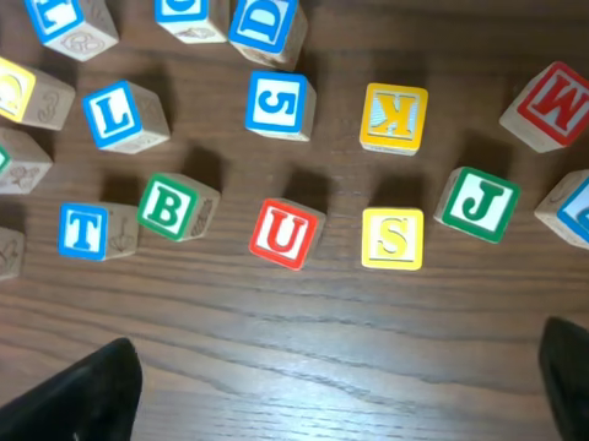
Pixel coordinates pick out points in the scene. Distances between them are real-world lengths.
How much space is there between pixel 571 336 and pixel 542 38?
0.188 m

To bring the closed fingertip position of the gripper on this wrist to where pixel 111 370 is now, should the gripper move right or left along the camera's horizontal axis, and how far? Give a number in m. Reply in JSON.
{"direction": "left", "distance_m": 0.047}

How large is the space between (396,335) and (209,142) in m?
0.161

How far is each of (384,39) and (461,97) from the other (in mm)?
54

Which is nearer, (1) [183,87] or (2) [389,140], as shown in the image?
(2) [389,140]

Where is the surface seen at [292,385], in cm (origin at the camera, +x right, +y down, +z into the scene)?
(-0.1, 10.1, 24.4)

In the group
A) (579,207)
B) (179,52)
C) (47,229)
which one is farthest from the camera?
(47,229)

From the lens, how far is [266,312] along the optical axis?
24.5 cm

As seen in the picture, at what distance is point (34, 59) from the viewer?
0.890 feet

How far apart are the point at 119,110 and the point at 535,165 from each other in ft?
0.752

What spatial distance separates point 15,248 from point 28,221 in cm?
1.9

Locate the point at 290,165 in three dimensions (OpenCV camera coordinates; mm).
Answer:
(-2, -32, 236)

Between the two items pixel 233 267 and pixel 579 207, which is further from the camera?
pixel 233 267

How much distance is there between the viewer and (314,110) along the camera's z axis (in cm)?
23.1

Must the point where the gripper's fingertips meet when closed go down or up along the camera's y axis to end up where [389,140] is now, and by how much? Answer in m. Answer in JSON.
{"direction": "up", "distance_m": 0.074}

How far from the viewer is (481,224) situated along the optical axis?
18.5cm

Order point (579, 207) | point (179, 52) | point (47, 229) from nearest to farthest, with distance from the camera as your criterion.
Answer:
point (579, 207), point (179, 52), point (47, 229)

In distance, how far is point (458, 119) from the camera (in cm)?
21.3

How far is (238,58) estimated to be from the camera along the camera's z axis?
0.240m

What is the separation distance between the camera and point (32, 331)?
28.5cm

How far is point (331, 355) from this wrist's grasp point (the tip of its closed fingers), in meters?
0.151

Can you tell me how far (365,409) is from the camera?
235mm

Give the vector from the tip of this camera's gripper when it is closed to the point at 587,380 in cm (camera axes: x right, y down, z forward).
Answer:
(5.0, -0.3, -2.1)

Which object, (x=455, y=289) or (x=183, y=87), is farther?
(x=183, y=87)

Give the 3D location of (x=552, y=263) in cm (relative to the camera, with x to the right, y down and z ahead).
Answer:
(14.1, 2.4, 20.6)

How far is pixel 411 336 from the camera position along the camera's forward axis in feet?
0.741

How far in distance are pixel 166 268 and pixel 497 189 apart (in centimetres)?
19.9
